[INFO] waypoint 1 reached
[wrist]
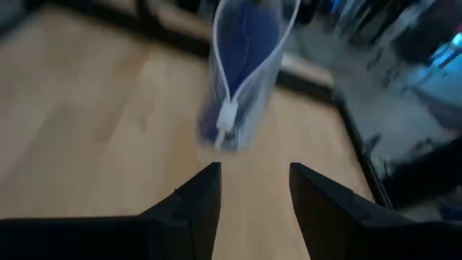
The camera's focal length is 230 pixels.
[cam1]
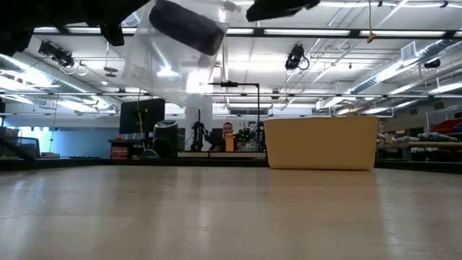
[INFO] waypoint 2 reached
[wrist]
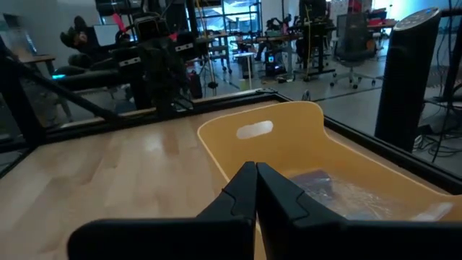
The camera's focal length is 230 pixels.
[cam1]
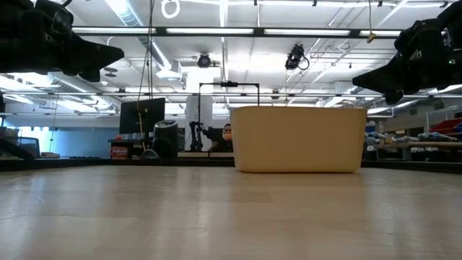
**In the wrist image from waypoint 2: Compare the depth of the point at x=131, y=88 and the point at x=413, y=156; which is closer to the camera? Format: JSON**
{"value": "point at x=413, y=156"}

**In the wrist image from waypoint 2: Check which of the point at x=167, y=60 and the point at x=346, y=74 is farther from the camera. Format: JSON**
{"value": "point at x=346, y=74"}

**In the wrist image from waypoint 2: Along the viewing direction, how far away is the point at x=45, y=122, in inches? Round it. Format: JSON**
{"value_in": 27}

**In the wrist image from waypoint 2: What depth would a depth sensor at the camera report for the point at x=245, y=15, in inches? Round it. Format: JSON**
{"value_in": 187}

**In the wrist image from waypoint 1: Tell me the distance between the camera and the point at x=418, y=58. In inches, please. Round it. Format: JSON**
{"value_in": 123}

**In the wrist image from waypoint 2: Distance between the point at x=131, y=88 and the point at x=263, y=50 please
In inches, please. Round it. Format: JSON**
{"value_in": 166}

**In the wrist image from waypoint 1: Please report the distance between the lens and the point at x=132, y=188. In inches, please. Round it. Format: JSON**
{"value_in": 12}

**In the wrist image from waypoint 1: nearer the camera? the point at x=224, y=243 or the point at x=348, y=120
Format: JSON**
{"value": "point at x=224, y=243"}

